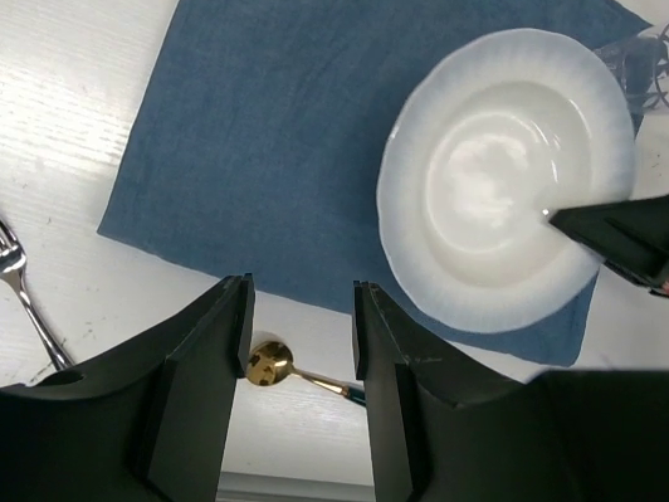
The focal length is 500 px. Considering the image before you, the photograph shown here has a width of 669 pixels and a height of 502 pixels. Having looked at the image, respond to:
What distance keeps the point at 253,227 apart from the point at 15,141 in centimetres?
17.6

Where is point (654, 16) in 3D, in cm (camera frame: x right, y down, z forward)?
(33.6, -24.6, 51.6)

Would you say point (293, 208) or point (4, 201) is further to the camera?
point (293, 208)

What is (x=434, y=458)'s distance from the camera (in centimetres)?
5.4

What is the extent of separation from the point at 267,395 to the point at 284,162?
198 mm

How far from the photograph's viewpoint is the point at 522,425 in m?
0.038

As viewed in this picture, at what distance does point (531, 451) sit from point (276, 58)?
38.4cm

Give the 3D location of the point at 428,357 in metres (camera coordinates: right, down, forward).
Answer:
(0.016, 0.019, 0.088)

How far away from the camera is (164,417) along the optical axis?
79mm

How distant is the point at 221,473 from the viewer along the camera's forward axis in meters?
0.422

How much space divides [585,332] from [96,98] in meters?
0.529

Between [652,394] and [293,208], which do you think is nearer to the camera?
[652,394]

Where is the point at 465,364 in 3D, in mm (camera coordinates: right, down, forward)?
(22, 19, 85)

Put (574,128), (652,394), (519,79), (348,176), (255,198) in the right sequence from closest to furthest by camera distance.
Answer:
(652,394) < (519,79) < (574,128) < (255,198) < (348,176)

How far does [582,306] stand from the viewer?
1.707 ft

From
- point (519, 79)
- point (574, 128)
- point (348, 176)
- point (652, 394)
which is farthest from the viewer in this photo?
point (348, 176)

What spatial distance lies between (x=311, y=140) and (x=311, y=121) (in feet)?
0.049

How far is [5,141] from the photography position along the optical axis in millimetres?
326

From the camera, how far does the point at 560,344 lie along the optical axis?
51.7 centimetres

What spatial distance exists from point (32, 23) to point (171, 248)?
7.05 inches

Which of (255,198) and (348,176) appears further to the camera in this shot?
(348,176)

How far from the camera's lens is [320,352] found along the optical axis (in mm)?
437

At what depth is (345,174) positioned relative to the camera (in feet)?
1.359
